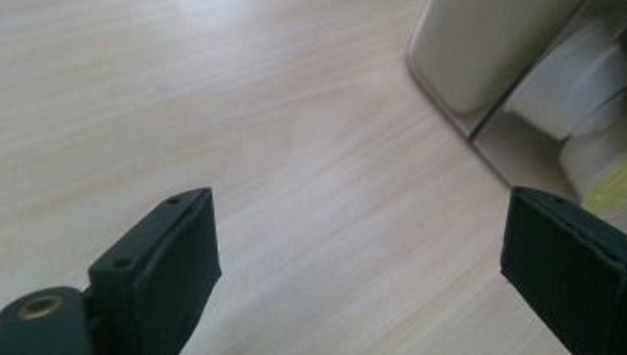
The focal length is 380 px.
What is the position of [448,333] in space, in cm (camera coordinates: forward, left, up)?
(15.5, -5.6, -6.5)

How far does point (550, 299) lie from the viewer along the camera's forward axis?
0.078 m

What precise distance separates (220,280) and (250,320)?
0.020 m

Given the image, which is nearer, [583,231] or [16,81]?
[583,231]

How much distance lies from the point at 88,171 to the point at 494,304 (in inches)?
7.36

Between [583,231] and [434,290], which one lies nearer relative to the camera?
[583,231]

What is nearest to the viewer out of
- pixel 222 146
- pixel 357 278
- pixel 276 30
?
pixel 357 278

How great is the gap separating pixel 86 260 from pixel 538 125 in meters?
0.203

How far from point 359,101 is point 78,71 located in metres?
0.144

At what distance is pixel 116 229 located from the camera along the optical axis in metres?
0.157

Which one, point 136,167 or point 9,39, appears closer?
point 136,167

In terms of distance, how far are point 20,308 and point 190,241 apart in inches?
1.19

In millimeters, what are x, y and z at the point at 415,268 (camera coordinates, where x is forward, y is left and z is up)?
(167, -45, -40)

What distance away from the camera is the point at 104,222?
158 millimetres

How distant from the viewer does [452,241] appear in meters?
0.176

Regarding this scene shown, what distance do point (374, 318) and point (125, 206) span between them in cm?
11.4

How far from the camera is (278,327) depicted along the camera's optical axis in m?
0.147

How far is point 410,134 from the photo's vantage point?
0.204 meters

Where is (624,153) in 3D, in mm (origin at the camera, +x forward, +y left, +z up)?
(157, -132, 10)

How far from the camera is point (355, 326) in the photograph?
151mm

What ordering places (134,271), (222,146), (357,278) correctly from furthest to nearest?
(222,146), (357,278), (134,271)

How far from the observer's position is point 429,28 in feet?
0.660

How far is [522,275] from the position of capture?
88 mm
